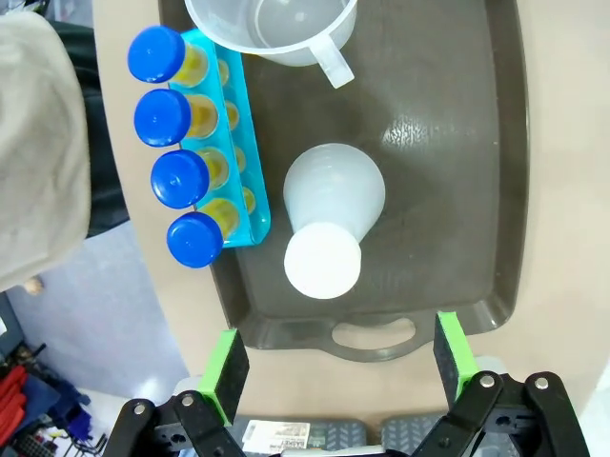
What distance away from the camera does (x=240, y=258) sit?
0.333 meters

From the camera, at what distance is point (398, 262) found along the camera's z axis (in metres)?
0.316

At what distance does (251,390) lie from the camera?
0.413 m

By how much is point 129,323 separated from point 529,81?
190.5 centimetres

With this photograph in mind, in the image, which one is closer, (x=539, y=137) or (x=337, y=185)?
(x=337, y=185)

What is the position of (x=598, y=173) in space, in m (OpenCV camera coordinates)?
(0.296, -0.062, 0.260)

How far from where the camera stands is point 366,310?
34.2 centimetres

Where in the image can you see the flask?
(329, 229)

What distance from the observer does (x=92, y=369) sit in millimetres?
1874

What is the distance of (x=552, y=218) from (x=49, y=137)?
0.524 meters

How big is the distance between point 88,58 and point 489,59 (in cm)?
45.5

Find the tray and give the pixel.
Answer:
(457, 143)

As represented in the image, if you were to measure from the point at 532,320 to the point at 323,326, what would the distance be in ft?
0.798

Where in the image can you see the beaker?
(277, 29)

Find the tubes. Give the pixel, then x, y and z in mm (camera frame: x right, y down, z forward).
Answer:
[176,157], at (-74, -43, 184)

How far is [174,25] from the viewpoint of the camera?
23.5 cm

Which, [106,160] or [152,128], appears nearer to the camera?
[152,128]

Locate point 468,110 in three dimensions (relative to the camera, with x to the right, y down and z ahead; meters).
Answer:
(0.134, -0.103, 0.256)

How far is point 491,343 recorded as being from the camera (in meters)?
0.349

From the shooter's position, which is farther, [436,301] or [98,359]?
[98,359]

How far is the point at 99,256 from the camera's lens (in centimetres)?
149.0
